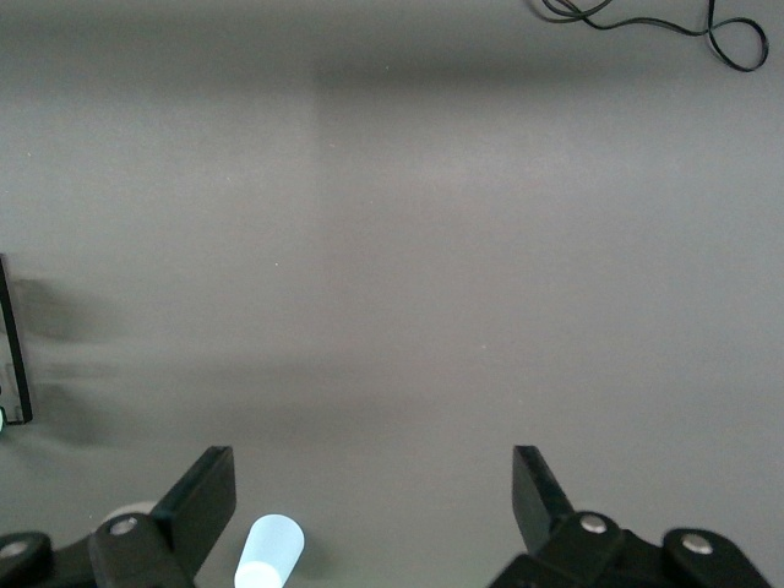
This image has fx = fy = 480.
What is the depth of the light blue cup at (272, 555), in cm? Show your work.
Real size ≈ 7.0 cm
Endpoints: (243, 546), (296, 563)
Size in the image = √((296 - 243)² + (563 - 546)²) = 56 px
Distance from the camera = focal length × real size / size in the image = 480 × 7.0 / 56 = 60.0 cm
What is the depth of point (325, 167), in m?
0.568
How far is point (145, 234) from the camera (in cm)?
58.5
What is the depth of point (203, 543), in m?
0.130
